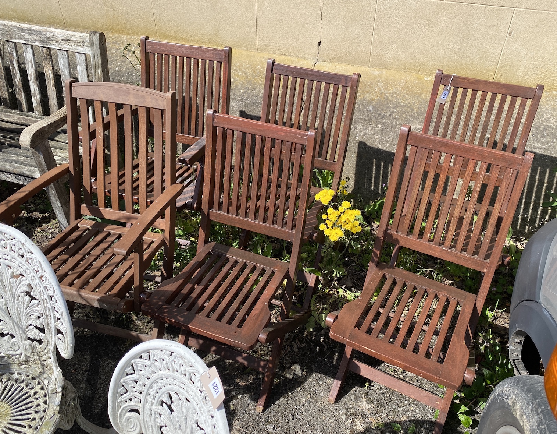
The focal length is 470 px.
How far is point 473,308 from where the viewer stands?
2324mm

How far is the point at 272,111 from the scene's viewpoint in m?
3.14

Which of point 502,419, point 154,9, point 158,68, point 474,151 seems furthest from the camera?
point 154,9

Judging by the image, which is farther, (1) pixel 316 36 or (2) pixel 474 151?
(1) pixel 316 36

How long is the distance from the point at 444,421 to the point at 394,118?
221 centimetres

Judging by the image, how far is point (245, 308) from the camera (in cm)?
222

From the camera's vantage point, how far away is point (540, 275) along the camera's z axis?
2096 mm

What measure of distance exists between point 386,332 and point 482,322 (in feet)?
3.47

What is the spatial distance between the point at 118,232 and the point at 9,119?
1806mm

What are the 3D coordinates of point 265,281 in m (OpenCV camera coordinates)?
(-0.06, 0.33, 2.41)

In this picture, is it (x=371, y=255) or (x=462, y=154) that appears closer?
(x=462, y=154)

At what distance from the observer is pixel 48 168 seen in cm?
297

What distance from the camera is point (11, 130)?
144 inches

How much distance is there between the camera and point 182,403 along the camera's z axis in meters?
1.44

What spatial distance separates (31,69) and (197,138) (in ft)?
4.54

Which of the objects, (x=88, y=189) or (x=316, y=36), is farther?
(x=316, y=36)

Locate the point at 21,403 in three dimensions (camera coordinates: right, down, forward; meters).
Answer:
(-1.04, 0.75, 1.89)

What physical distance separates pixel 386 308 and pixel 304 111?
4.72 feet

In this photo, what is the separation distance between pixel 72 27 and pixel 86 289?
3109 millimetres

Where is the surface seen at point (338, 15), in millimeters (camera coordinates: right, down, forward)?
(454, -1523, 3541)

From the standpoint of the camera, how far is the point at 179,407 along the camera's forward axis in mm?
1452

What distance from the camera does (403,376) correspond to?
2609mm

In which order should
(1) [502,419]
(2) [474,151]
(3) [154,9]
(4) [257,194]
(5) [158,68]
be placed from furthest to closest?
(3) [154,9], (5) [158,68], (4) [257,194], (2) [474,151], (1) [502,419]
